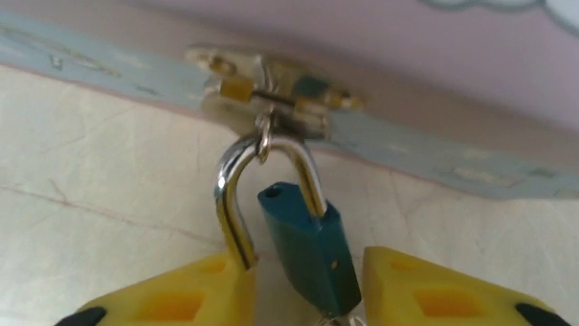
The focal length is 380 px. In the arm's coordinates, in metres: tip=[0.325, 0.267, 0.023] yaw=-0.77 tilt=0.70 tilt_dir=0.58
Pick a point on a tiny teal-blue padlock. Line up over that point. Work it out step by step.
Tiny teal-blue padlock: pixel (308, 241)
Going straight down, the gripper lands at: (307, 267)
Offset right in the picture ≈ -0.002 m
Offset up in the picture ≈ 0.008 m
Picture right, in the arm's axes = (cos(yaw), sin(yaw)) = (cos(-0.77), sin(-0.77)) = (0.718, -0.696)
Picture up, in the arm's axes = (-sin(yaw), cos(yaw)) = (0.696, 0.718)
Move = offset right × picture right + offset up × picture up = -0.002 × (0.718, -0.696) + 0.008 × (0.696, 0.718) = (0.004, 0.007) m
Target = tip + move = (0.325, 0.267) + (0.004, 0.007) = (0.329, 0.274) m
Length of the move = √(0.004² + 0.007²) = 0.008 m
Lined up to begin with (within 0.02 m)? 0.008 < 0.02, so yes
